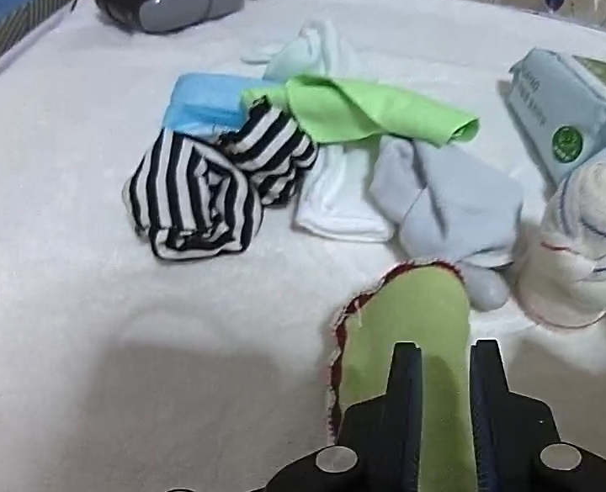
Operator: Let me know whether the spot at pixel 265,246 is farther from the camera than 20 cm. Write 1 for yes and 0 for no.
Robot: 1
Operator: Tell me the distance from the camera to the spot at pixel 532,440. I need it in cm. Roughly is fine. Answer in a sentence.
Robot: The camera depth at the spot at pixel 532,440 is 8 cm.
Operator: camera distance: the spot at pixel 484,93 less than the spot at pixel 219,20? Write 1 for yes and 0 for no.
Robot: 1
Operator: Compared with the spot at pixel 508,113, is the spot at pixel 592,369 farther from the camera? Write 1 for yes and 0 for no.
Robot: 0
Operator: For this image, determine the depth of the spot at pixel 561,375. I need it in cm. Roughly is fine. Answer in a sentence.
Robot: Along the camera's viewing axis, the spot at pixel 561,375 is 20 cm out.
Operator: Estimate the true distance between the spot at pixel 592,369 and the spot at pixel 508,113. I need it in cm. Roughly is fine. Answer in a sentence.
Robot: The vector from the spot at pixel 592,369 to the spot at pixel 508,113 has a length of 23 cm.
